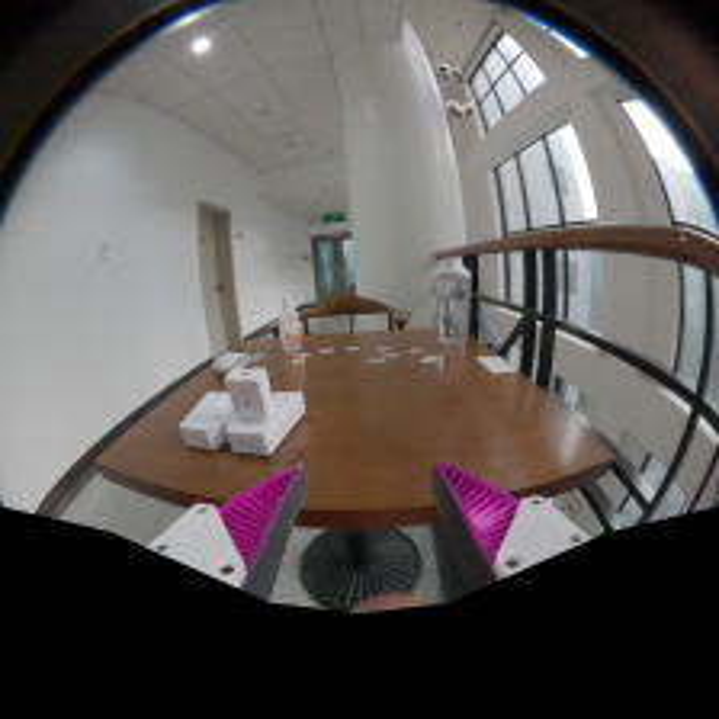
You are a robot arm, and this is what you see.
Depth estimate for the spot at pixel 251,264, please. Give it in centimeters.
The depth is 429.4 cm.
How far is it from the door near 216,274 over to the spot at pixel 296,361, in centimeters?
That's roughly 360.3 cm.
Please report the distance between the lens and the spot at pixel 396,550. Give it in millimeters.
758 mm.
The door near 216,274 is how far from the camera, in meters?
It's roughly 3.468 m from the lens.
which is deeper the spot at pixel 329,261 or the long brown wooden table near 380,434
The spot at pixel 329,261 is further.
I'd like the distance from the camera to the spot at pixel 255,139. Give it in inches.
I'd say 114.3 in.
